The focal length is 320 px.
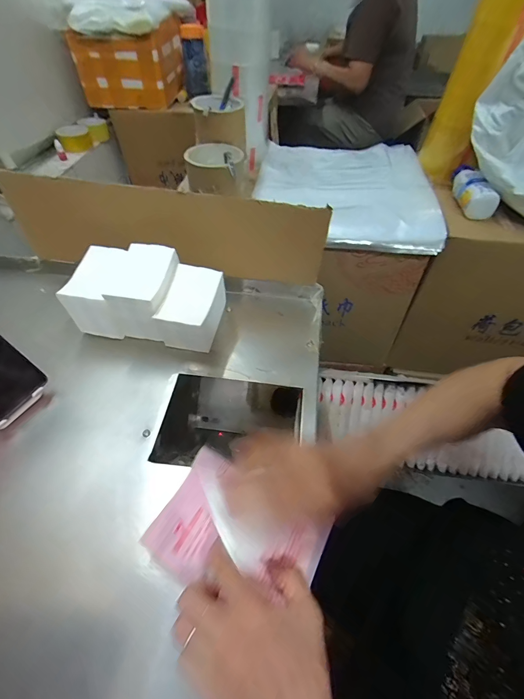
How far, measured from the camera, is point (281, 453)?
0.304 metres

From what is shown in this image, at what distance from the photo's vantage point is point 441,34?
4.675 ft

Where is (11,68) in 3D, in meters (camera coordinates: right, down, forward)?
(-0.648, -0.726, 0.833)

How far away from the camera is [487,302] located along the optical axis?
629mm

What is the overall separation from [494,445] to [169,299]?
0.497m

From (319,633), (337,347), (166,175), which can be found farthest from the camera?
(166,175)

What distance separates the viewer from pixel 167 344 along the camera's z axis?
18.82 inches

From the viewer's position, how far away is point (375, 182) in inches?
24.88

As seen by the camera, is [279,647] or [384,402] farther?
[384,402]

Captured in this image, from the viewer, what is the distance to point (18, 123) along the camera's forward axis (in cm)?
88.4

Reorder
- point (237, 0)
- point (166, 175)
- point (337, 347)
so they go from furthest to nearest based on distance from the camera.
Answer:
point (166, 175)
point (337, 347)
point (237, 0)

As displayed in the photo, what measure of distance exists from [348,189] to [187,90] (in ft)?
2.847

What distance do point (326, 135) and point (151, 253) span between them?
1.438m

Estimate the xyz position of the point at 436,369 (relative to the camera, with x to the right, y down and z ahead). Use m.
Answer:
(0.429, 0.048, 0.791)

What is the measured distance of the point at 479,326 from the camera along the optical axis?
2.183ft

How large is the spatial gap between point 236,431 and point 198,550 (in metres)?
0.272

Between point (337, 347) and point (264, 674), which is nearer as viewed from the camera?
point (264, 674)

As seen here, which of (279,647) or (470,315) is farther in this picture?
(470,315)

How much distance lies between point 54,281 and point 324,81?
1460 millimetres

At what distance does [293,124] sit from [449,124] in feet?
3.885

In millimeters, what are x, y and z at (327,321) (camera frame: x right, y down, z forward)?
(147, -64, 729)

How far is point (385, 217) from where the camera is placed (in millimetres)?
551

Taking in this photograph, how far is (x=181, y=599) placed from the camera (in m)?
0.271
